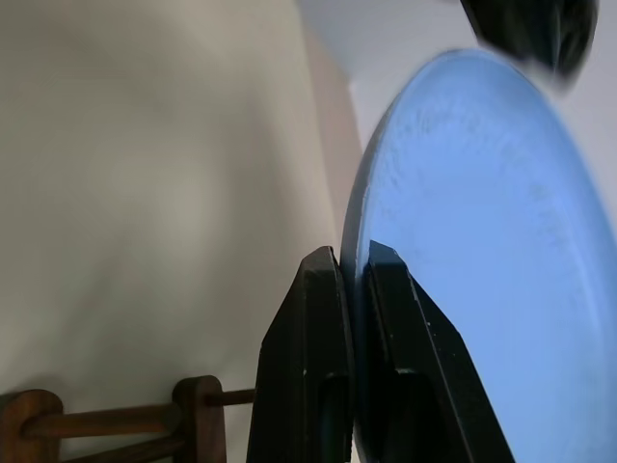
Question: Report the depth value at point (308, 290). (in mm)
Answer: 72 mm.

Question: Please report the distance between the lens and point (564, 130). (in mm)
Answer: 193 mm.

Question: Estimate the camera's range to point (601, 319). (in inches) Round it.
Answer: 8 in.

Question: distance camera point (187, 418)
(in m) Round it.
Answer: 0.21 m.

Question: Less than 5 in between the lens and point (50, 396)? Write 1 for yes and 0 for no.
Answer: 0

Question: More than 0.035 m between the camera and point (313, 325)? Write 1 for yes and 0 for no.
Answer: 1

